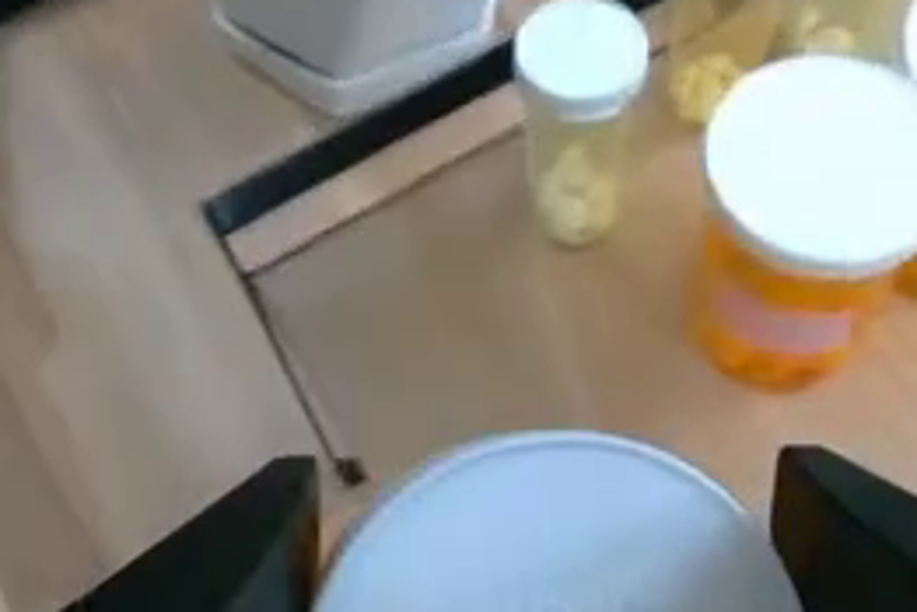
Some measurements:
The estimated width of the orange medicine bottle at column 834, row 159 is 40 millimeters.
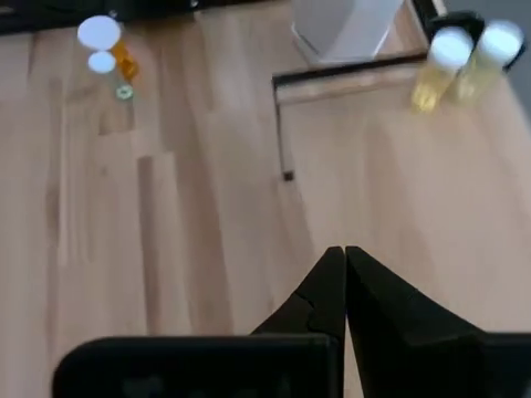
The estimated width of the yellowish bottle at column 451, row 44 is 23 millimeters.
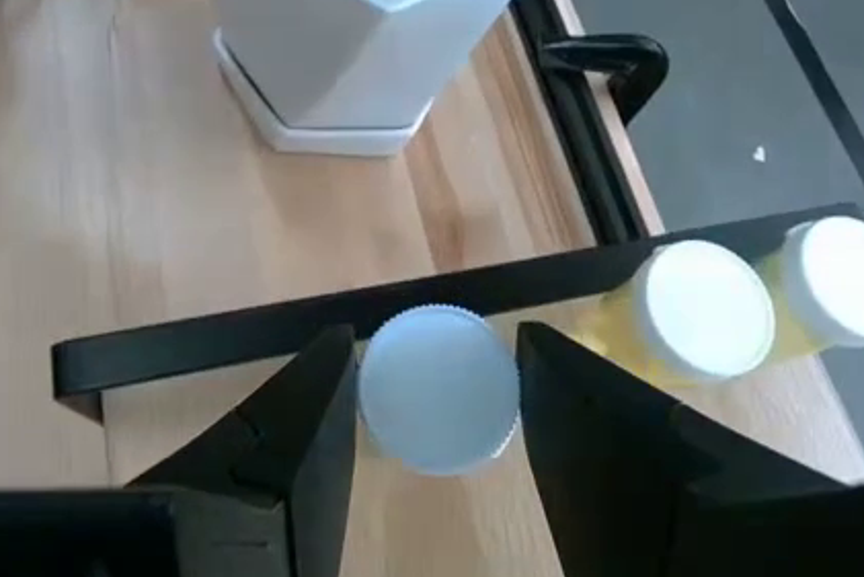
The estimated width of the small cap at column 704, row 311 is 27 millimeters.
